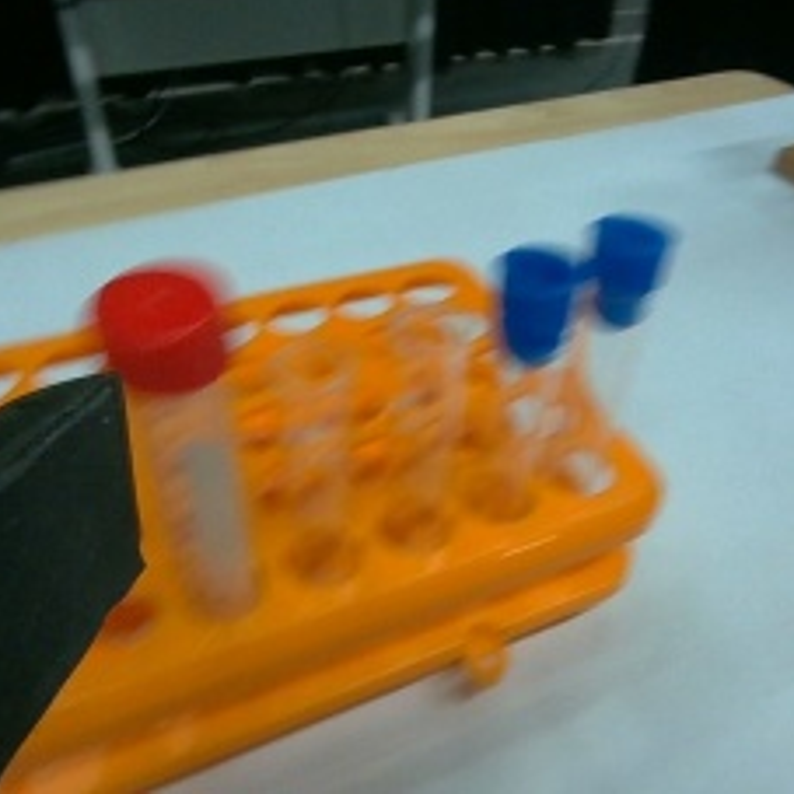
Q1. Which is horizontally closer to the image's right edge, the blue cap near [540, 274] or the red cap near [159, 327]?
A: the blue cap
B: the red cap
A1. A

Q2. If the arm adds an item to the left end of the row formed by the blue cap near [540, 274] and the red cap near [159, 327], which one does it go next to, the blue cap near [540, 274] or the red cap near [159, 327]?
A: the red cap
B: the blue cap
A2. A

